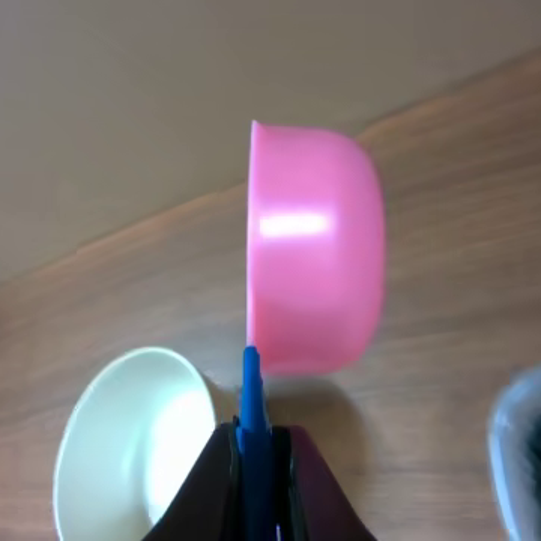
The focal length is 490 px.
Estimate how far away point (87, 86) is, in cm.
46.6
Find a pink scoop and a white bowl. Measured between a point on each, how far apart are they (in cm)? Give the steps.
Pink scoop: pixel (317, 230), depth ≈ 10.7 cm
White bowl: pixel (140, 427), depth ≈ 43.7 cm
Offset in the image plane ≈ 19.4 cm
Depth offset = 43.7 - 10.7 = 33.0 cm
Total distance = √(offset in the image plane² + depth offset²) = √(19.4² + 33.0²) = 38.3 cm
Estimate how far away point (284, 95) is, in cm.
47.4
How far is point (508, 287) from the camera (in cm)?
35.6
